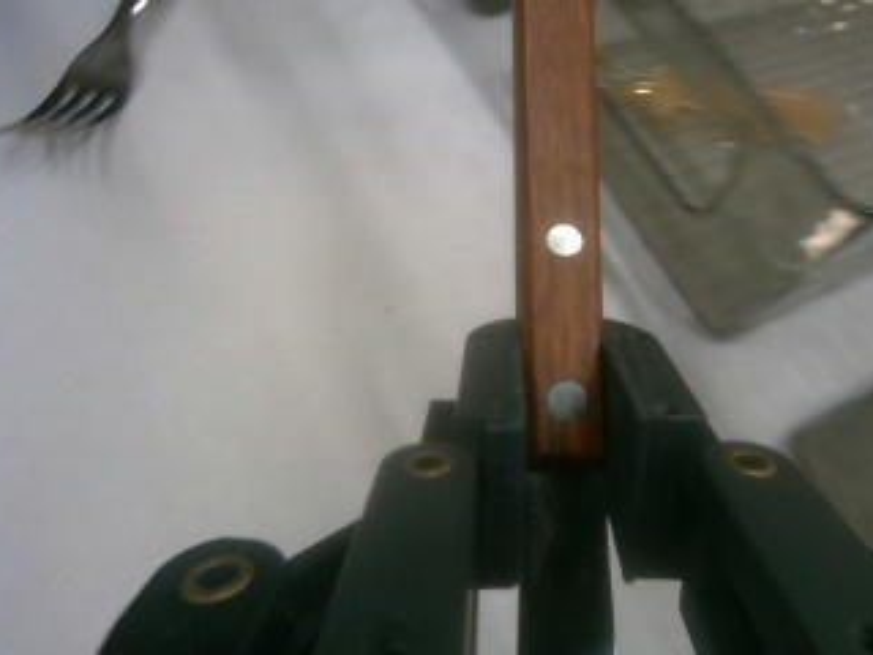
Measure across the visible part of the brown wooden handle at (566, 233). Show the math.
Real size ≈ 1.3 cm
Opposite edges: (517, 235), (599, 233)
Size in pixels = sqrt((599 - 517)^2 + (235 - 233)^2) = 82 px
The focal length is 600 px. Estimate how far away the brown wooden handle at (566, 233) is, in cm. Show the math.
Distance = focal length * real size / size in pixels = 600 * 1.3 / 82 = 9.5 cm
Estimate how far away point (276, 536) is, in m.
0.160
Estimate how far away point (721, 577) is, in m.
0.063
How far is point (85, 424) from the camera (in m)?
0.163
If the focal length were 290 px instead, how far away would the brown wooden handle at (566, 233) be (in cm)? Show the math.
Distance = focal length * real size / size in pixels = 290 * 1.3 / 82 = 4.6 cm
